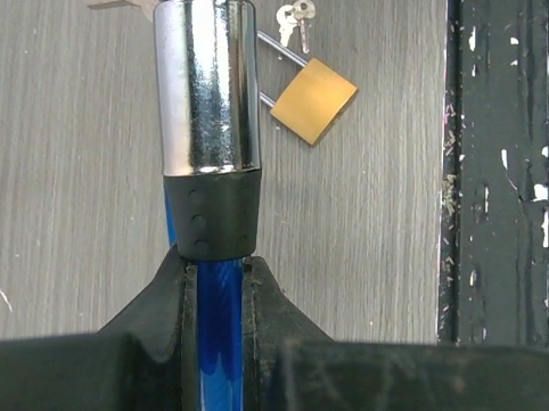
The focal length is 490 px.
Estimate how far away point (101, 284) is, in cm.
43.0
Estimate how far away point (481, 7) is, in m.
0.37
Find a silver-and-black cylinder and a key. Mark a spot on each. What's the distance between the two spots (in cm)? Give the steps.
Silver-and-black cylinder: at (206, 30), depth ≈ 10.2 cm
Key: at (303, 8), depth ≈ 40.8 cm
Offset across the image ≈ 14.0 cm
Depth offset = 40.8 - 10.2 = 30.6 cm
Straight-line distance = √(offset across the image² + depth offset²) = √(14.0² + 30.6²) = 33.7 cm
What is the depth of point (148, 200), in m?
0.43
